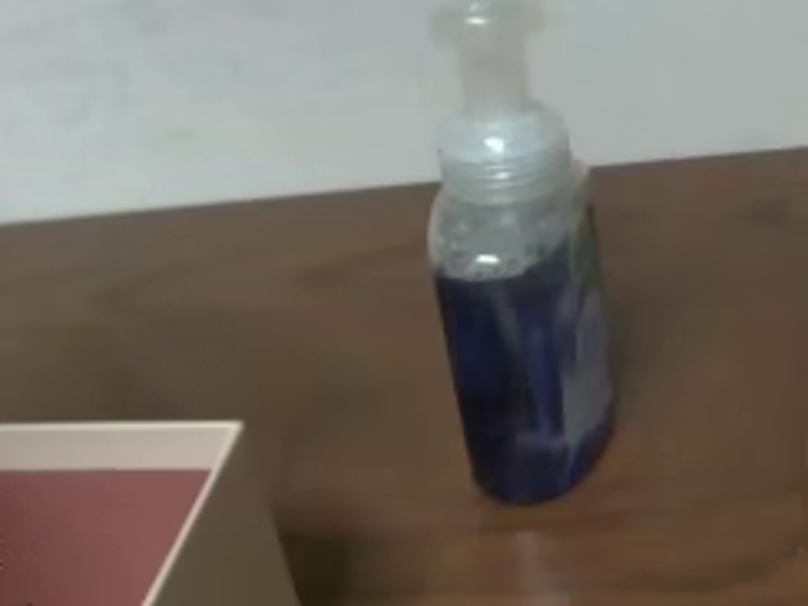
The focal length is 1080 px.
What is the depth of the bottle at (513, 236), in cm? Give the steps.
Physical size ≈ 5.3 cm
Edges: (432, 248), (593, 225)
Size in pixels = √((593 − 432)² + (248 − 225)²) = 163 px
Distance = focal length × physical size / size in pixels = 1080 × 5.3 / 163 = 35.1 cm
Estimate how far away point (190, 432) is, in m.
0.260
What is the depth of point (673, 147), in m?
0.593
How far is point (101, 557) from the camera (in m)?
0.279
